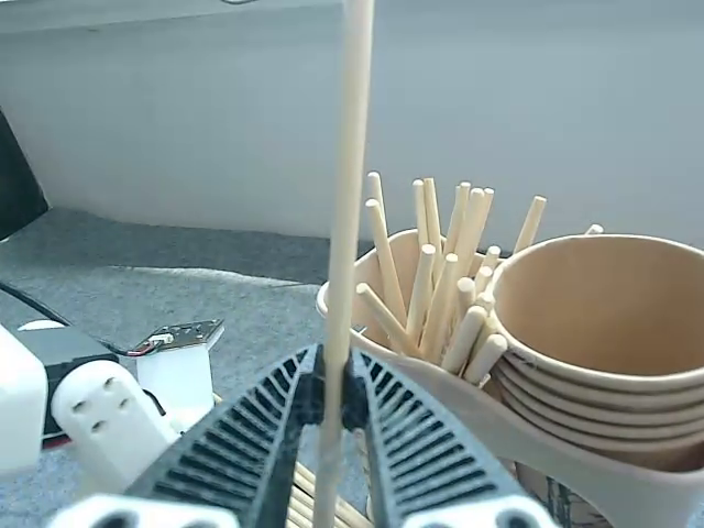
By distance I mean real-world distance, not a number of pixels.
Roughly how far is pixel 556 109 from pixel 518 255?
28.9 centimetres

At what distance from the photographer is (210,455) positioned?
0.09m

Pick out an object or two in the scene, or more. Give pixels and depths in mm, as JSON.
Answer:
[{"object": "basket", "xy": [440, 385], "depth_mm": 168}, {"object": "cups", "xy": [600, 290], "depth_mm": 182}]

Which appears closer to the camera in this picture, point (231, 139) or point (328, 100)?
point (328, 100)

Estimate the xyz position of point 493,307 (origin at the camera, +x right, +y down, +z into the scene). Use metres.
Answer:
(0.038, 0.013, 0.148)

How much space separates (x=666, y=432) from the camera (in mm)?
124

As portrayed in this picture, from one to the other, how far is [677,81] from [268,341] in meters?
0.38

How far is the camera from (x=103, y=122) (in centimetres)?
59.9

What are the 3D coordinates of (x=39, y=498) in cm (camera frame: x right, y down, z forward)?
(-21.3, 15.3, 32.2)

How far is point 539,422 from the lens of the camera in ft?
0.47

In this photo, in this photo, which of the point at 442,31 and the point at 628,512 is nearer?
the point at 628,512

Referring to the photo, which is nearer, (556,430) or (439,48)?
(556,430)

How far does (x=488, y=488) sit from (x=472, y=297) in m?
0.07

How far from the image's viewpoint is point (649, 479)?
12.9 cm

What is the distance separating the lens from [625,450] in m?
0.13

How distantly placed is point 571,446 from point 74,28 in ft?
2.04

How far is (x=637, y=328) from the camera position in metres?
0.18

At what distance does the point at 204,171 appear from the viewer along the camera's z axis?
587 mm
